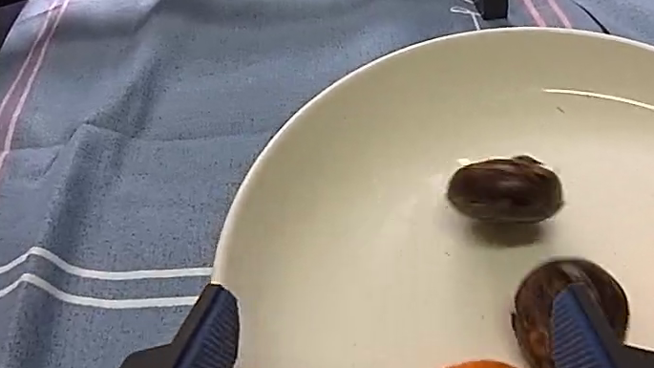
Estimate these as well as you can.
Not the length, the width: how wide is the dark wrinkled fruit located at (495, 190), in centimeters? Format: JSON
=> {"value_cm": 2.3}
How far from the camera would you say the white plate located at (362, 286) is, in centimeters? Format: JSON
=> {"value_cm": 20.7}
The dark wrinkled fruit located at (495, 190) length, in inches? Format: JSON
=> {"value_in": 1.7}
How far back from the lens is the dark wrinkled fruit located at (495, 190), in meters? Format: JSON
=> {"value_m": 0.209}
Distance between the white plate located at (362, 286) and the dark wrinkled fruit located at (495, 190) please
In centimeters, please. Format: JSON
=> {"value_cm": 5.9}
